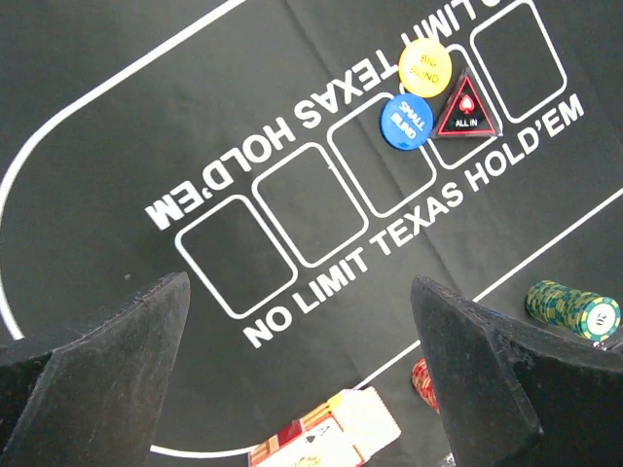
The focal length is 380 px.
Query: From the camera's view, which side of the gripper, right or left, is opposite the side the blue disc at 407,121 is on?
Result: left
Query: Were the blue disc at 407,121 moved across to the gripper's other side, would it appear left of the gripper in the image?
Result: yes
